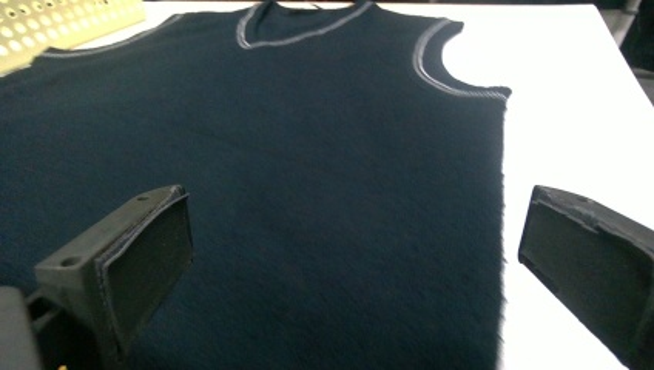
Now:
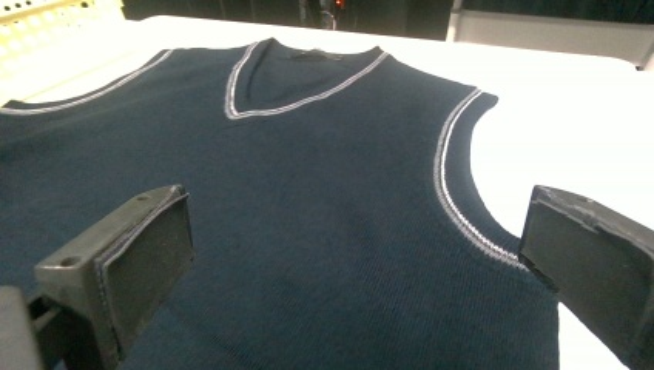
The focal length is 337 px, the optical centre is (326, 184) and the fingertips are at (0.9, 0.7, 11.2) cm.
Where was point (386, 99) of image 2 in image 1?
[371, 30]
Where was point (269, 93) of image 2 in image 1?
[274, 33]
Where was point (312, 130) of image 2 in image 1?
[313, 52]
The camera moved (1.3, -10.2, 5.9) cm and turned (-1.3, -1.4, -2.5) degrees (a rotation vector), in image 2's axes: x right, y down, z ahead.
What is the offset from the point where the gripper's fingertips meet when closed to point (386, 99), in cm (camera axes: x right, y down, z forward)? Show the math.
Same point in image 1: (371, 30)
Lens distortion: small
Without the rotation = (371, 30) rotated by (1.3, 1.4, 2.5) degrees = (387, 22)
Parallax in y = 22 - 99 = -77 px
Pixels from centre = 22 - 184 = -162 px
Depth = (focal length · move down - pixels from centre · move ahead) / parallax = (337 · (-10.2) - (-162) · 5.9) / (-77) = (-3437.4 - (-955.8)) / (-77) = -2481.6 / (-77) = 32.2 cm
Right of the camera = (x - centre x) · depth / focal length = (386 - 326) · 32.2 / 337 = 5.7 cm
Down from the camera = (y - centre y) · depth / focal length = (99 - 184) · 32.2 / 337 = -8.1 cm
Offset = (right, down, depth) - fingertips = (5.7, -8.1, 32.2) - (0.9, 0.7, 11.2) = (4.8, -8.8, 21.0) cm
Is that point where the fingertips would close? no
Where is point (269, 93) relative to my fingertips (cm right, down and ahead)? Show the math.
Same point in image 1: (274, 33)
Lens distortion: small
Without the rotation = (274, 33) rotated by (1.3, 1.4, 2.5) degrees = (289, 22)
Parallax in y = 22 - 93 = -71 px
Pixels from centre = 22 - 184 = -162 px
Depth = (focal length · move down - pixels from centre · move ahead) / parallax = (337 · (-10.2) - (-162) · 5.9) / (-71) = (-3437.4 - (-955.8)) / (-71) = -2481.6 / (-71) = 35.0 cm
Right of the camera = (x - centre x) · depth / focal length = (269 - 326) · 35.0 / 337 = -5.9 cm
Down from the camera = (y - centre y) · depth / focal length = (93 - 184) · 35.0 / 337 = -9.5 cm
Offset = (right, down, depth) - fingertips = (-5.9, -9.5, 35.0) - (0.9, 0.7, 11.2) = (-6.8, -10.2, 23.8) cm
Is that point where the fingertips would close? no
